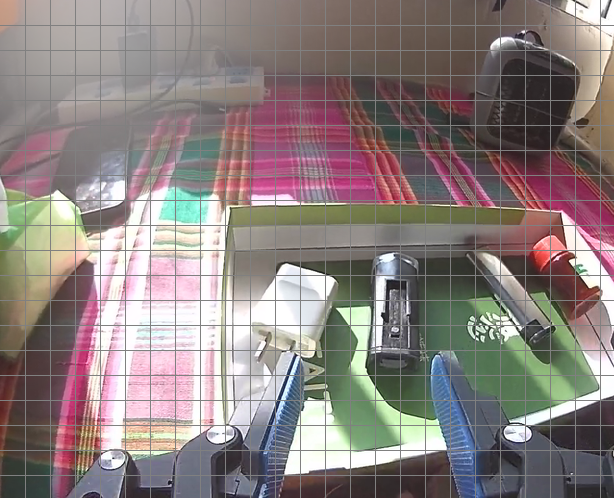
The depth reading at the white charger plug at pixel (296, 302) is 18.2cm.
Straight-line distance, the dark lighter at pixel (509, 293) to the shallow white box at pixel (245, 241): 16.7cm.
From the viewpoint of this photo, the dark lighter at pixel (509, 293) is 20.6cm away.
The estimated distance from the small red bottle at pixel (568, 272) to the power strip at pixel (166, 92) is 41.1cm.
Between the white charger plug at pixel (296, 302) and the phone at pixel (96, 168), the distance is 22.3cm.
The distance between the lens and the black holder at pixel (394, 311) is 18.1cm.
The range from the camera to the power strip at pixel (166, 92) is 36.8cm.
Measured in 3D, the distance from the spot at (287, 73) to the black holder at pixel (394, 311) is 41.9cm.
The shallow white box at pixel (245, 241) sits 22.7cm from the camera.
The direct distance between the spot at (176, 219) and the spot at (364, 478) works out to 20.1cm.
